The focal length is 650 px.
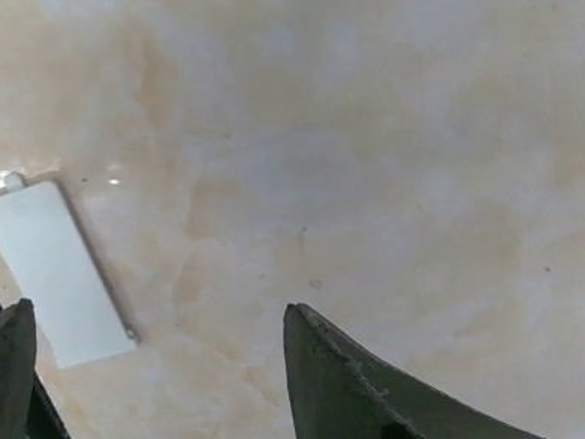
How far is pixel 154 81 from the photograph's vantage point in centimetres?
16.1

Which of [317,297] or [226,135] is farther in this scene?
[317,297]

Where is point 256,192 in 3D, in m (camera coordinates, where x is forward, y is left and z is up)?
(0.180, 0.010, 0.007)

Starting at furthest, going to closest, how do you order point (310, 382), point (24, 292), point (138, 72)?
1. point (24, 292)
2. point (138, 72)
3. point (310, 382)

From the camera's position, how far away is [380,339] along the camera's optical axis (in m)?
0.209

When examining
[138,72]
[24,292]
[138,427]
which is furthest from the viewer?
[138,427]

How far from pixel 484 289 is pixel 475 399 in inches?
1.72

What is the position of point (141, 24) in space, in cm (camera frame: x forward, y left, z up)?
(15.4, 3.7, 4.7)

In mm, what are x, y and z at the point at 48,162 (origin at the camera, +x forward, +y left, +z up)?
(167, 66, 16)

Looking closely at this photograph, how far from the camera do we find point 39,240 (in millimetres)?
175

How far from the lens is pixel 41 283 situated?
0.182 metres

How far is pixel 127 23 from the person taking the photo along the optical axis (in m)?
0.154

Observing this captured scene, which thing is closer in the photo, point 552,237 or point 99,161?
point 99,161

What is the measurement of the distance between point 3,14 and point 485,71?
12.0cm

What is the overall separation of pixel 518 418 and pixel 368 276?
0.081 metres

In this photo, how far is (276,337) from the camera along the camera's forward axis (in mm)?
204

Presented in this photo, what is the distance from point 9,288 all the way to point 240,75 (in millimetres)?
92

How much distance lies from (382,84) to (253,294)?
0.231 feet

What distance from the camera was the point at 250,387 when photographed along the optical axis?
0.212 metres

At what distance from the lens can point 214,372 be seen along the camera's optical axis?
0.679 ft

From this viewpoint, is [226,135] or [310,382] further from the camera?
[226,135]

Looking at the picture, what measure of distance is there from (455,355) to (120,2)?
0.483ft

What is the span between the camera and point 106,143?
0.167 metres
